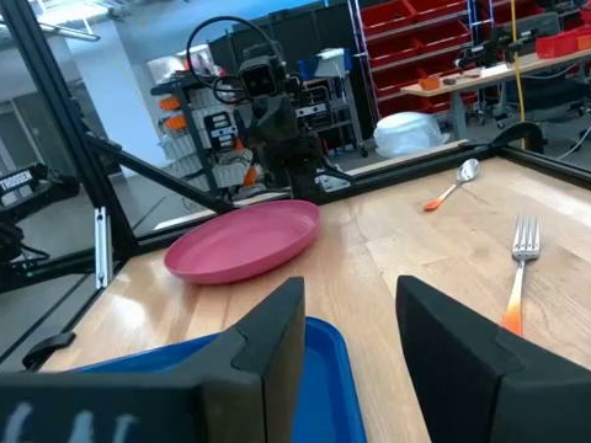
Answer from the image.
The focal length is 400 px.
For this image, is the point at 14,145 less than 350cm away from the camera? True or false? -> False.
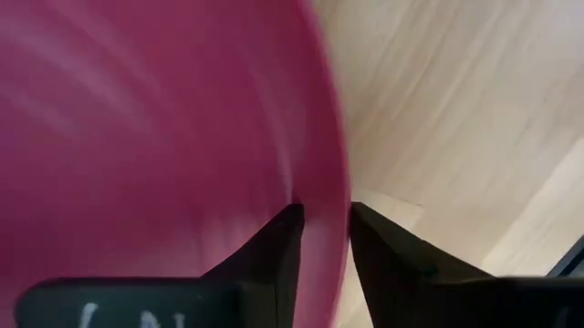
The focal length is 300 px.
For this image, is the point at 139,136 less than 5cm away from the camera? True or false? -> False.
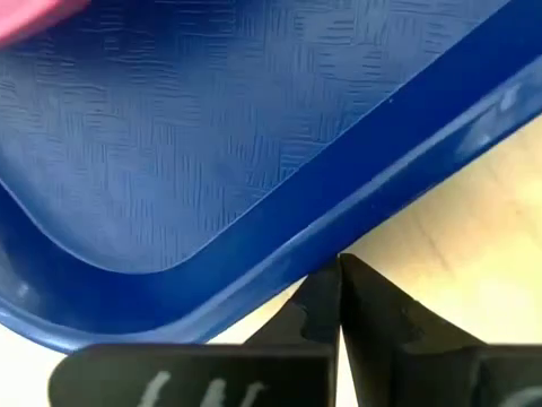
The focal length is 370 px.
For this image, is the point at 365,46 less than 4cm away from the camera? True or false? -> False.
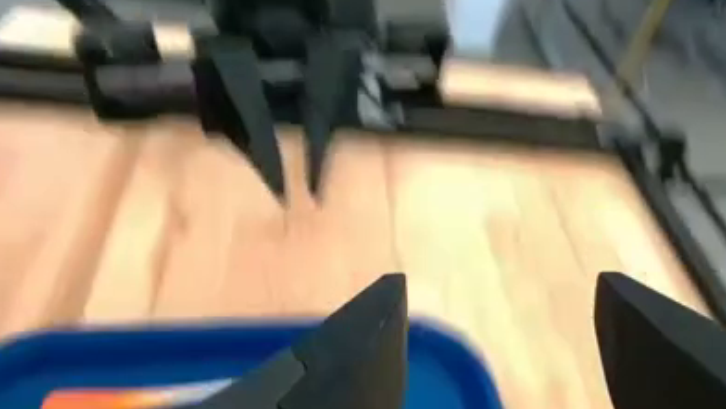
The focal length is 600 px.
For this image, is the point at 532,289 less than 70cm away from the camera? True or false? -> True.
